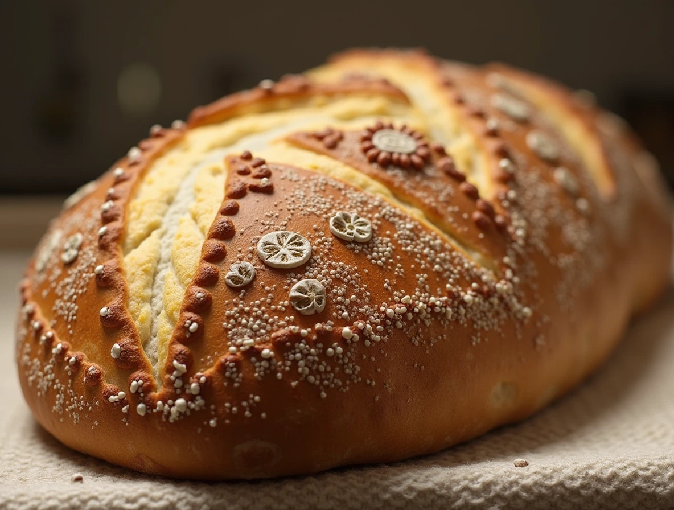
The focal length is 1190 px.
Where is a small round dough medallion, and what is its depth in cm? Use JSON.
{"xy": [284, 249], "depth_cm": 49.0}
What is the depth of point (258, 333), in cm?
47.6
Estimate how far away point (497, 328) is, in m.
0.52
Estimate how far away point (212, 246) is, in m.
0.49
